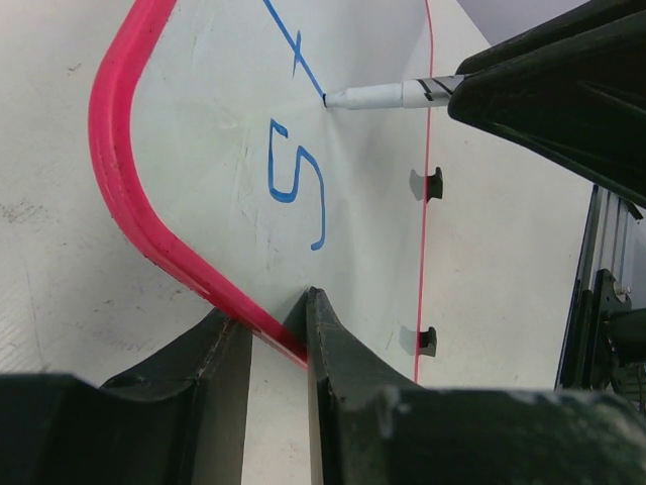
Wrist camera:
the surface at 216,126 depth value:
4 inches
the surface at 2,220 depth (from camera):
8 inches
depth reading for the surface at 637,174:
6 inches
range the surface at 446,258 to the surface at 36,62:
14 inches
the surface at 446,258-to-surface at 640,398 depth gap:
5 inches
